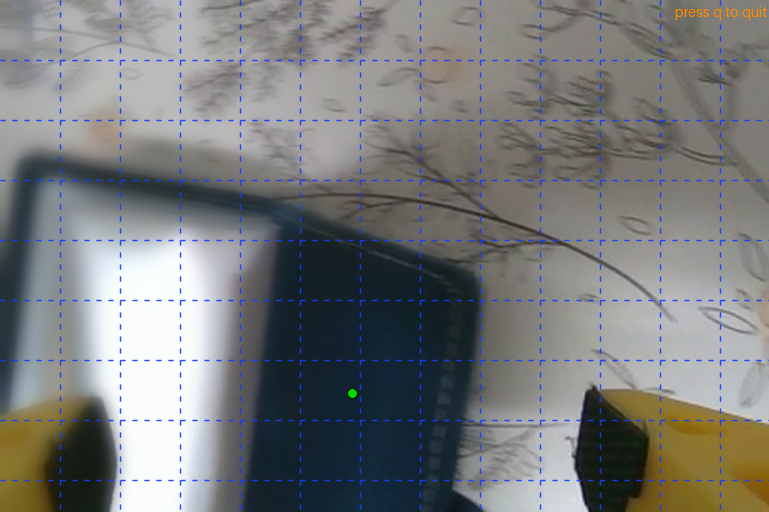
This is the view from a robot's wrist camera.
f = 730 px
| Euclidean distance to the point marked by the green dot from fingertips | 3 inches |
